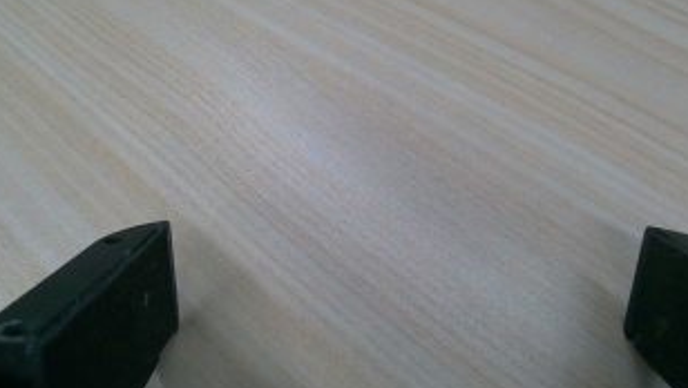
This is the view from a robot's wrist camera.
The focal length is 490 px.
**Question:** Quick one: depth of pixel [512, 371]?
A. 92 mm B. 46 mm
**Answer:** A

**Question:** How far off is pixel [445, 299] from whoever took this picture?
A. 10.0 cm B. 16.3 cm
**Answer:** A

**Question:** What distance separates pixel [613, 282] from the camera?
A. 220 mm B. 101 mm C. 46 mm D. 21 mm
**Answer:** B

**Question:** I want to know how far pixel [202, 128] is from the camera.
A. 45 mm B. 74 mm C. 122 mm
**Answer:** C

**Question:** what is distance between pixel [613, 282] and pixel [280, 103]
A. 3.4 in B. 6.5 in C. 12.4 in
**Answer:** A

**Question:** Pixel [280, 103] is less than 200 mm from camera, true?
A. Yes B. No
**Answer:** A

